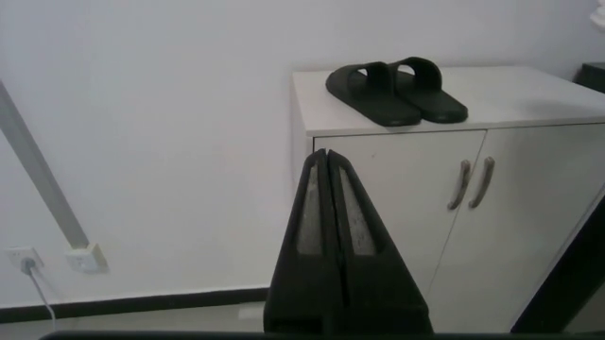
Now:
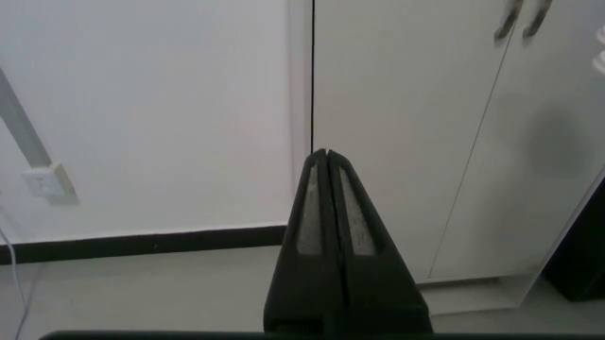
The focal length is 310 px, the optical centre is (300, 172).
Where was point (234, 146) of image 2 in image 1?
[243, 229]
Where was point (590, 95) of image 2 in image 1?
[520, 236]
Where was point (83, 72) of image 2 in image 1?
[117, 181]
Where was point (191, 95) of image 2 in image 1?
[207, 195]
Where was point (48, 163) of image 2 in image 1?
[86, 244]
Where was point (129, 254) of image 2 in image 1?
[151, 309]
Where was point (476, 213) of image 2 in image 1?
[438, 304]
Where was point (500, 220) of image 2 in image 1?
[457, 307]
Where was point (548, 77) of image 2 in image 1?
[489, 229]
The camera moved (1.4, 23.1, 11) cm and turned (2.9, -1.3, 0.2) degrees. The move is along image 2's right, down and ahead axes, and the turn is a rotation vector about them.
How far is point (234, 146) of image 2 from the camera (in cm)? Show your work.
In image 1: (243, 229)
Lens distortion: small
Without the rotation = (243, 229) rotated by (-2.9, 1.3, -0.2) degrees = (250, 245)
Shift in y = 245 - 146 = 99 px
Pixels from centre = 245 - 172 = 73 px
Depth = (focal length * move down - pixels from centre * move ahead) / shift = (310 * 23.1 - 73 * 11) / 99 = (7161 - 803) / 99 = 6358 / 99 = 64.2 cm
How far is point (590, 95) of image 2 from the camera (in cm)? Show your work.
In image 1: (520, 236)
Lens distortion: small
Without the rotation = (520, 236) rotated by (-2.9, 1.3, -0.2) degrees = (534, 253)
Shift in y = 253 - 95 = 158 px
Pixels from centre = 253 - 172 = 81 px
Depth = (focal length * move down - pixels from centre * move ahead) / shift = (310 * 23.1 - 81 * 11) / 158 = (7161 - 891) / 158 = 6270 / 158 = 39.7 cm
